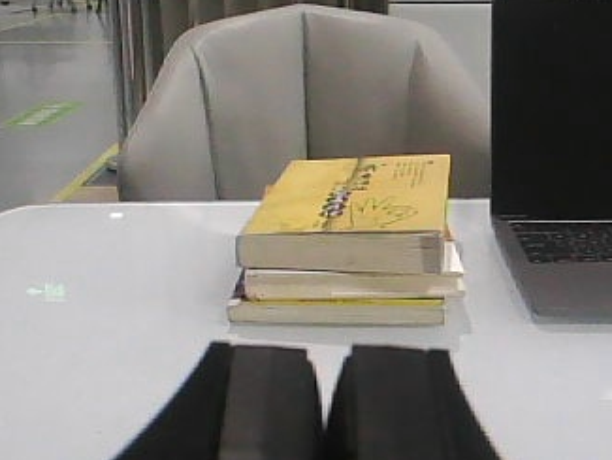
(1) When you look at this picture and think about how far things are from the camera, which would you say is nearer, point 223,232 or point 535,438? Format: JSON
Solution: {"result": "point 535,438"}
(2) What's the distance to point 290,361 from the camera position in millimetres? Format: JSON
Solution: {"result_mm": 115}
(3) Would point 95,440 be more than 200 mm from the camera in this shot? Format: JSON
Solution: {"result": true}
(4) Say whether point 258,44 sits closer to the lens than point 112,357 does. Format: JSON
Solution: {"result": false}
(5) How far does the camera sit from point 379,82 in millimetres? Format: JSON
Solution: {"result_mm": 1227}
